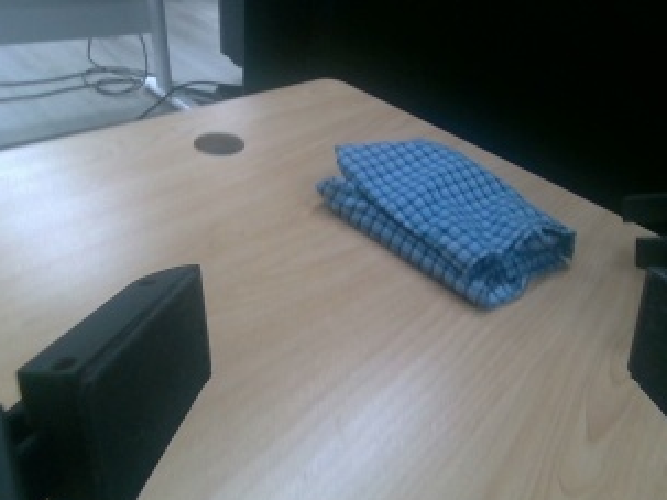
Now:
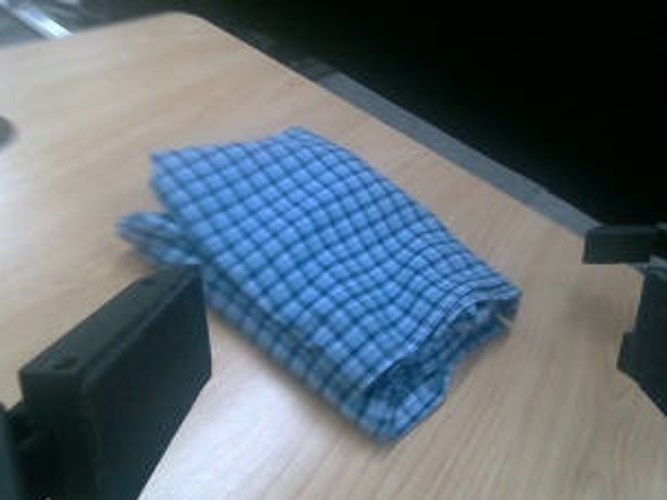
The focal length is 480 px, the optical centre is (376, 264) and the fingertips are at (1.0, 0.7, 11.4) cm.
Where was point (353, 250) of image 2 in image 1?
[460, 201]
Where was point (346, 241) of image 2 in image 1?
[456, 196]
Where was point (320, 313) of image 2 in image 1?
[442, 228]
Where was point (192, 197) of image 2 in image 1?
[362, 168]
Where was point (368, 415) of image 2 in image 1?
[473, 286]
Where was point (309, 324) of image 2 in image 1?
[435, 234]
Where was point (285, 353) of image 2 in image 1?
[419, 255]
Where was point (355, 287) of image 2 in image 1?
[462, 218]
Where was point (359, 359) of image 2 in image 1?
[468, 250]
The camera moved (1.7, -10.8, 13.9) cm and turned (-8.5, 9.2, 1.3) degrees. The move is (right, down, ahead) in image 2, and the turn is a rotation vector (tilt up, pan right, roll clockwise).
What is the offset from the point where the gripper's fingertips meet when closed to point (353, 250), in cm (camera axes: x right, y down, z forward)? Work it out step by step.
Match in image 1: (460, 201)
Lens distortion: small
Corrected for the turn = (460, 201) rotated by (8.5, -9.2, -1.3) degrees = (381, 127)
Shift in y = 127 - 250 = -123 px
Pixels from centre = 127 - 264 = -137 px
Depth = (focal length * move down - pixels from centre * move ahead) / shift = (480 * (-10.8) - (-137) * 13.9) / (-123) = (-5184 - (-1904.3)) / (-123) = -3279.7 / (-123) = 26.7 cm
Right of the camera = (x - centre x) * depth / focal length = (353 - 376) * 26.7 / 480 = -1.3 cm
Down from the camera = (y - centre y) * depth / focal length = (250 - 264) * 26.7 / 480 = -0.8 cm
From the fingertips = (right, down, depth) - fingertips = (-1.3, -0.8, 26.7) - (1.0, 0.7, 11.4) = (-2.3, -1.5, 15.3) cm
Is that point where the fingertips would close? no
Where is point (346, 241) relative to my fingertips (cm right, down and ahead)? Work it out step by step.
Match in image 1: (456, 196)
Lens distortion: small
Corrected for the turn = (456, 196) rotated by (8.5, -9.2, -1.3) degrees = (377, 122)
Shift in y = 122 - 241 = -119 px
Pixels from centre = 122 - 264 = -142 px
Depth = (focal length * move down - pixels from centre * move ahead) / shift = (480 * (-10.8) - (-142) * 13.9) / (-119) = (-5184 - (-1973.8)) / (-119) = -3210.2 / (-119) = 27.0 cm
Right of the camera = (x - centre x) * depth / focal length = (346 - 376) * 27.0 / 480 = -1.7 cm
Down from the camera = (y - centre y) * depth / focal length = (241 - 264) * 27.0 / 480 = -1.3 cm
From the fingertips = (right, down, depth) - fingertips = (-1.7, -1.3, 27.0) - (1.0, 0.7, 11.4) = (-2.7, -2.0, 15.6) cm
Is that point where the fingertips would close? no
